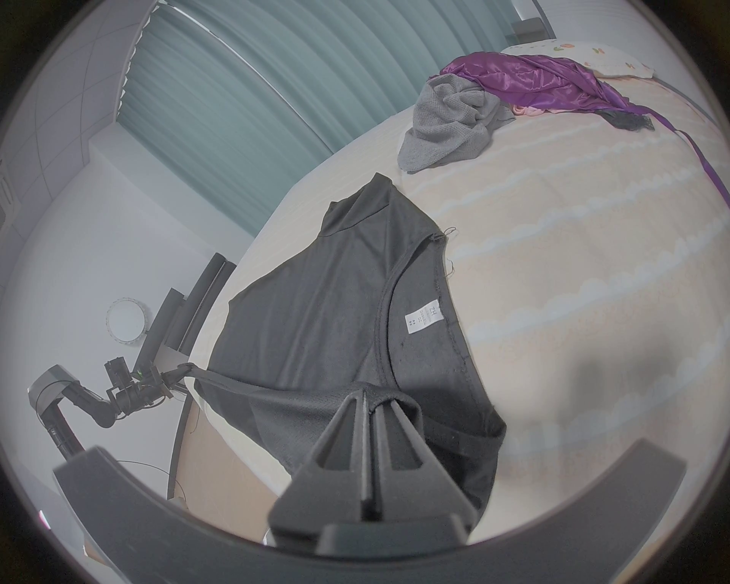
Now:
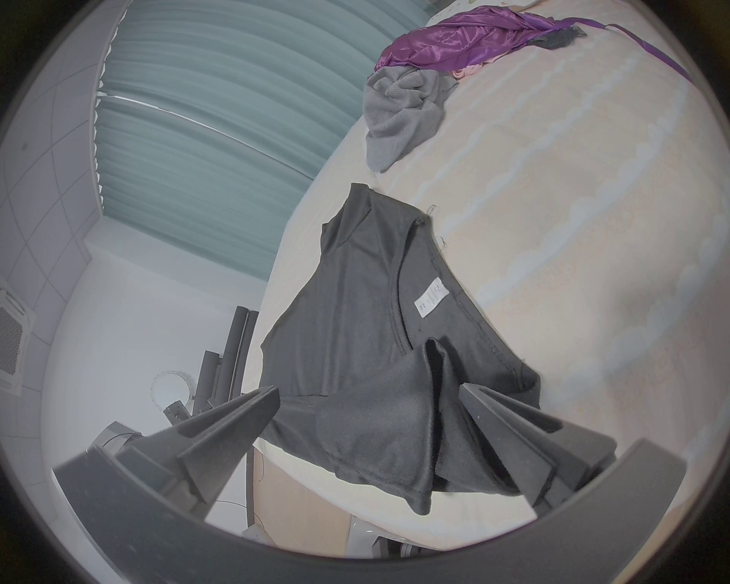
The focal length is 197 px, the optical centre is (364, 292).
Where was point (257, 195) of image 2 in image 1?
[272, 149]
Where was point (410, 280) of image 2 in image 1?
[407, 291]
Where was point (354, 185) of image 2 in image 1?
[377, 175]
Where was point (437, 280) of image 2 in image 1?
[435, 302]
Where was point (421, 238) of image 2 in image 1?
[431, 255]
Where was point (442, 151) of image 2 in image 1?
[477, 177]
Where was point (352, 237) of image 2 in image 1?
[358, 225]
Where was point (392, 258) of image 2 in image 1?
[395, 263]
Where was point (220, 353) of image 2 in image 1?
[185, 294]
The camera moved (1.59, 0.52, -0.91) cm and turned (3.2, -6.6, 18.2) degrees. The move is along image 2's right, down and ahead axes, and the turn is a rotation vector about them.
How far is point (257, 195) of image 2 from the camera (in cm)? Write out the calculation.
Match in image 1: (272, 149)
Lens distortion: too large to triangulate
Depth by eye ≈ 158.2 cm
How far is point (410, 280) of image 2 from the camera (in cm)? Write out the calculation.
Match in image 1: (407, 291)
Lens distortion: small
With the camera's turn undone = (407, 291) rotated by (-3.2, 6.6, -18.2) degrees = (430, 285)
Disparity in x = 430 - 410 = 20 px
Pixels from centre = 430 - 364 = 66 px
Depth = (focal length * move right - pixels from centre * move ahead) / disparity = (197 * 1.59 - 66 * (-0.91)) / 20 = (313.23 - (-60.06)) / 20 = 373.29 / 20 = 18.7 cm
